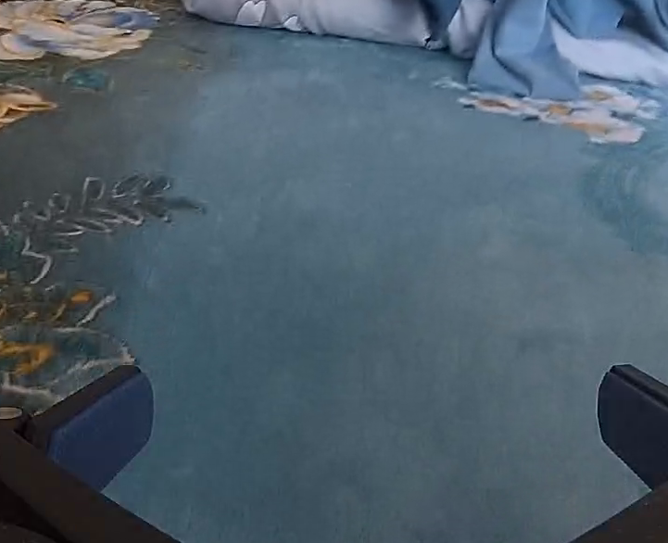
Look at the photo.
Hey, which is nearer the camera, the teal floral blanket at (372, 251) or the spot at (105, 20)? Reply in plain English.

The teal floral blanket at (372, 251) is in front.

Say the depth of the spot at (212, 224). Answer in millimeters. Reply in plain English.

It's about 354 mm away.

distance from camera to the spot at (406, 186) in millimeters? Reply in plain English.

419 mm, roughly.

Do you think the spot at (269, 219) or the spot at (477, 132) is closer to the camera? Reply in plain English.

That would be the spot at (269, 219).

From the spot at (105, 20), how far is the teal floral blanket at (372, 251) in millimeters? Reply in plain English.

About 447 mm, straight-line.

What's the distance to the spot at (451, 195) from the camera position in millimeters? Reply in plain English.

It's roughly 421 mm from the lens.

What's the range from the camera to the spot at (349, 38) in millimeters? Reply in plain English.

Close to 658 mm.

Judging from the image, how far is the spot at (212, 224) from the spot at (477, 132) in millimeters? Reply in plain English.

About 250 mm, straight-line.

